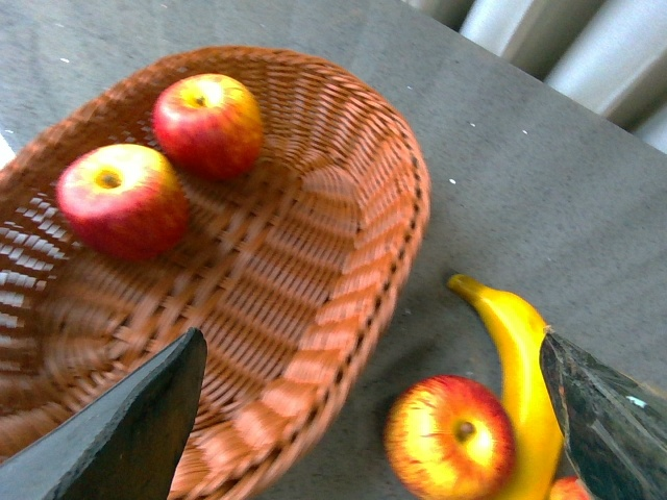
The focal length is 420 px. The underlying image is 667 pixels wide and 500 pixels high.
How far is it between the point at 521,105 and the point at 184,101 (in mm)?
371

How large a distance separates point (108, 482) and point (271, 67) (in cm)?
31.7

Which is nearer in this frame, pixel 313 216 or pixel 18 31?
pixel 313 216

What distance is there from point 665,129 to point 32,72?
674 mm

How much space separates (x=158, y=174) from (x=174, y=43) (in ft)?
0.766

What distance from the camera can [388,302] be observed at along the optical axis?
235mm

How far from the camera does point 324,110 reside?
335mm

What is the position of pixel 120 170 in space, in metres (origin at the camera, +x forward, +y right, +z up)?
(0.241, -0.124, 0.050)

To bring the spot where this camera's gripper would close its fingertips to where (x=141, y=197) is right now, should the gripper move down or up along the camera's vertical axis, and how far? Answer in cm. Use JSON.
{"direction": "up", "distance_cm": 5.5}

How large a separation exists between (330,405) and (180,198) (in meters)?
0.155

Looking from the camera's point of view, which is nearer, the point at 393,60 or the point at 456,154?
the point at 456,154

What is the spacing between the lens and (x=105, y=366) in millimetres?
244

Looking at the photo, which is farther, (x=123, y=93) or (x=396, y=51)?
(x=396, y=51)

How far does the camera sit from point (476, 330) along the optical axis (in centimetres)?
32.2

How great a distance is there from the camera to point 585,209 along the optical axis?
1.329ft

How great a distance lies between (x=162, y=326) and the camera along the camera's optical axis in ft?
0.851

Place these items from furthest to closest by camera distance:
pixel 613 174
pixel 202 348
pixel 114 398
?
1. pixel 613 174
2. pixel 202 348
3. pixel 114 398

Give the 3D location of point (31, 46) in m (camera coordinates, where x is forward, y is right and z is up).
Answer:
(0.371, -0.270, 0.189)

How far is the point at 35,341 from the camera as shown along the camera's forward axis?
0.783 feet

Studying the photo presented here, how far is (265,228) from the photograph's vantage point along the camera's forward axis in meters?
0.305

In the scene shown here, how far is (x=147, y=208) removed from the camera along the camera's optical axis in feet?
0.771

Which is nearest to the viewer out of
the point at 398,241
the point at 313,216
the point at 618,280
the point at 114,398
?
the point at 114,398

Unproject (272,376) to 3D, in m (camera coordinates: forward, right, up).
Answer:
(0.259, -0.037, -0.075)

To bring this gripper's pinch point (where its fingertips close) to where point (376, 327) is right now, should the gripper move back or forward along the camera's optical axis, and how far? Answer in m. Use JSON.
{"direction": "forward", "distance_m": 0.126}

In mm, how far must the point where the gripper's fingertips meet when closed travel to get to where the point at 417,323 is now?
221

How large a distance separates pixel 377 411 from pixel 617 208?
1.077 feet

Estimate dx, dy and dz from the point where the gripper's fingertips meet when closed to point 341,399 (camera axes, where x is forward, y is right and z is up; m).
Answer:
(0.103, -0.005, -0.050)
